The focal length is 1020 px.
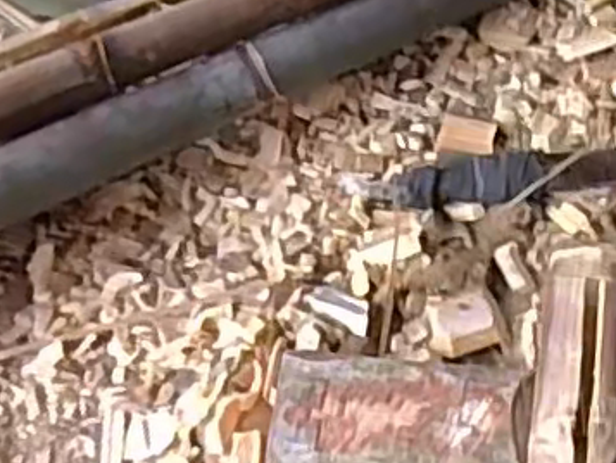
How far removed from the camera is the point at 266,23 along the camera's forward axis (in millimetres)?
668

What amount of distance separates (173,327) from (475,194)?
20.4cm

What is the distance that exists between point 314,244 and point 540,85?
0.201m

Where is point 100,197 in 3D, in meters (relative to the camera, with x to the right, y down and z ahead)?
(-0.129, -0.024, 0.703)

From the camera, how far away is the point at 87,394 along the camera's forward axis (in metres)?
0.649

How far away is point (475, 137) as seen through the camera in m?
0.694

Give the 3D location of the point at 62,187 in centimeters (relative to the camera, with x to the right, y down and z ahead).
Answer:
(-14.1, -2.8, 64.8)

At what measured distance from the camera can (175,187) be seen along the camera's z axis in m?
0.702

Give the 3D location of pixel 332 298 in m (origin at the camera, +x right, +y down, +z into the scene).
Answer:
(0.018, 0.040, 0.649)

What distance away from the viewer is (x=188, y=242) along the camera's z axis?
2.253 ft

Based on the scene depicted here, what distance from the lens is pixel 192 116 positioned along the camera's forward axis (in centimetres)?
66.2

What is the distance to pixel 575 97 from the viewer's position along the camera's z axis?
0.704 m

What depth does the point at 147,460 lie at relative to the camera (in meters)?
0.628

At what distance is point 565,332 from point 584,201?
15.9 centimetres

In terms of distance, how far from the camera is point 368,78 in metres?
0.733

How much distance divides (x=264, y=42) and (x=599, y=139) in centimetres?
23.6

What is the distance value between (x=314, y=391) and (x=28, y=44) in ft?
0.889

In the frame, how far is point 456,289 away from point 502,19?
0.223 metres
